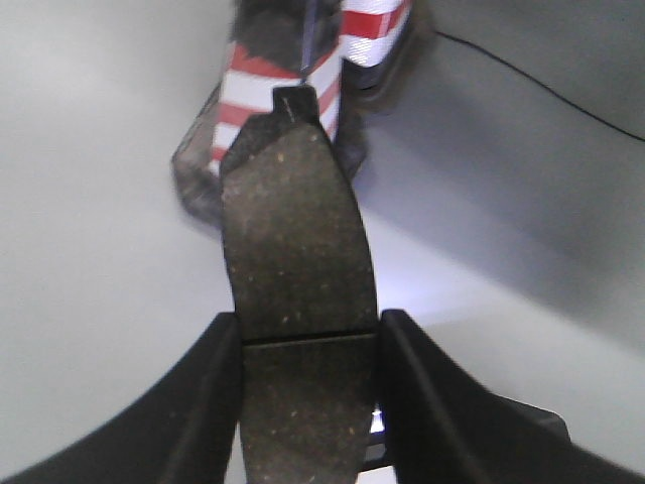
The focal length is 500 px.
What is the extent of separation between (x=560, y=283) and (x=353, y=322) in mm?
1196

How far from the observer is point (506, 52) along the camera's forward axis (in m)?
1.32

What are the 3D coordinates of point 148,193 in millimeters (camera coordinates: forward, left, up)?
(1091, 358, 65)

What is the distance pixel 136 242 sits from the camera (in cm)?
106.1

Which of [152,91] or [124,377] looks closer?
[124,377]

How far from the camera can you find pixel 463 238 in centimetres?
116.8

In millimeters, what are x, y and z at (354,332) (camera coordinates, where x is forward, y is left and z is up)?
(117, -10, -26)

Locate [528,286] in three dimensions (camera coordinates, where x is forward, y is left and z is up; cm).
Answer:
(115.2, -50.1, -14.8)

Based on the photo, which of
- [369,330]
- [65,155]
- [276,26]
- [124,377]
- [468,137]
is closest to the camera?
[369,330]

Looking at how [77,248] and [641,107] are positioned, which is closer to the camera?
[77,248]

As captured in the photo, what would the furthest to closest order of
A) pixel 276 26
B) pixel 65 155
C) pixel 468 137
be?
pixel 468 137
pixel 65 155
pixel 276 26

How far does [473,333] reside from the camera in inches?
43.61

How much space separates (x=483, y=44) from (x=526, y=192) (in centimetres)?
41.4

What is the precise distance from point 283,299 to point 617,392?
125.6 cm

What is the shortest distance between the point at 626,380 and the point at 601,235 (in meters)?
0.34

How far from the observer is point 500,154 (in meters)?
1.24

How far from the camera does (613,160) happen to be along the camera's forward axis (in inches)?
49.83

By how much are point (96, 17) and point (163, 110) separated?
29.4 cm

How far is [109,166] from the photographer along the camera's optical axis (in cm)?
109.9

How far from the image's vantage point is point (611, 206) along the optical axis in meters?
1.23

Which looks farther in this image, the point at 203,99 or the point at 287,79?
the point at 203,99

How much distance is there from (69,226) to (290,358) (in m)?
1.07

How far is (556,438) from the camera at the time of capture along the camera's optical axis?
7.6 centimetres
